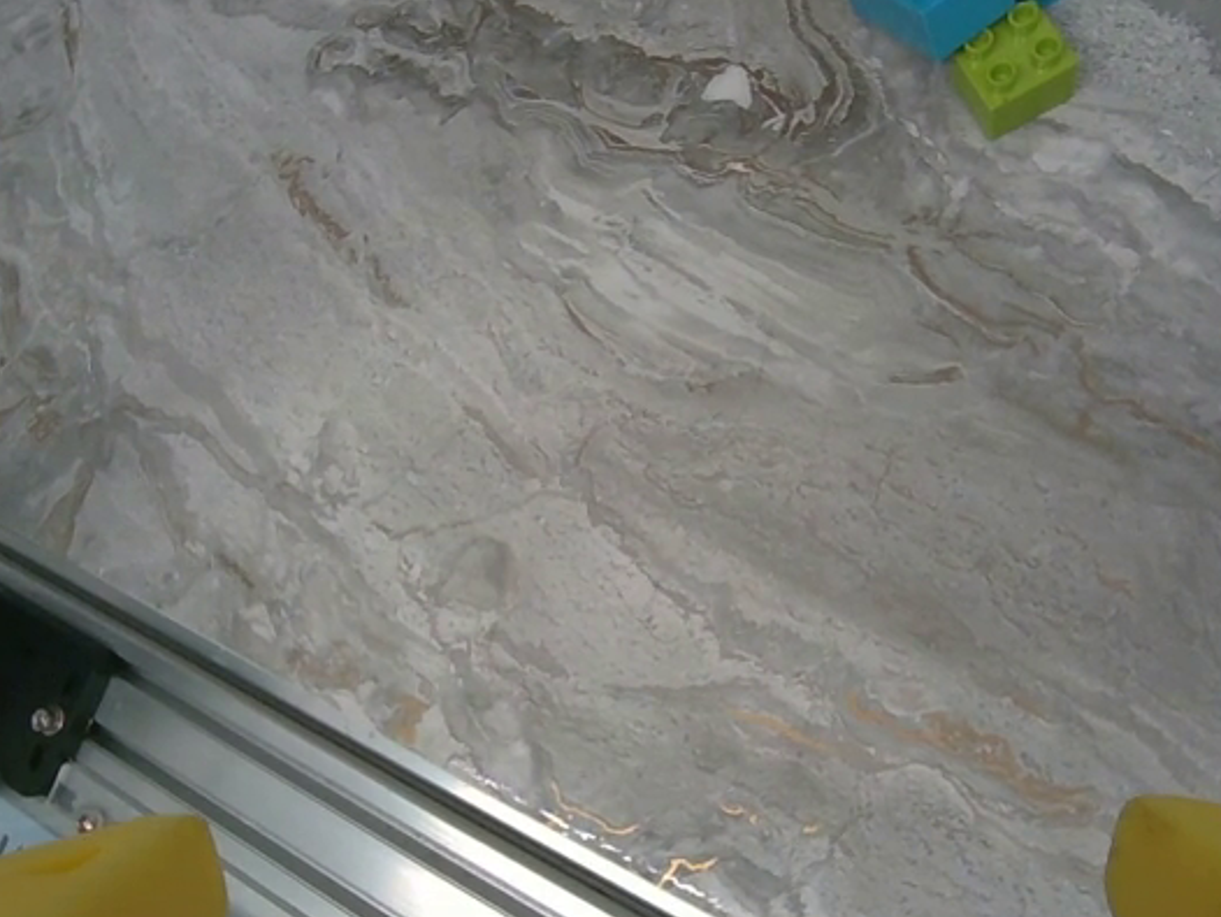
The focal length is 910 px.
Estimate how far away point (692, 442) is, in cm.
33.6
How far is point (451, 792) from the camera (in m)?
0.339
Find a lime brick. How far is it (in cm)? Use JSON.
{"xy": [1015, 70], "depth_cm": 30.2}
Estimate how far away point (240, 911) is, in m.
0.357
